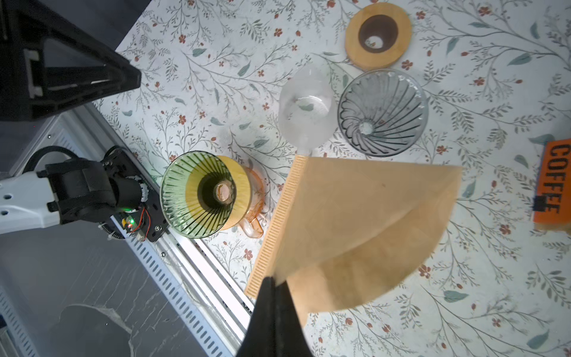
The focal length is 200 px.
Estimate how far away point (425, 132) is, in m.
0.324
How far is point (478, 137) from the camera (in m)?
0.309
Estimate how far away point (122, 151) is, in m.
0.434
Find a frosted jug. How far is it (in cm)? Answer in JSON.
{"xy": [305, 114], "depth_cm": 36.3}
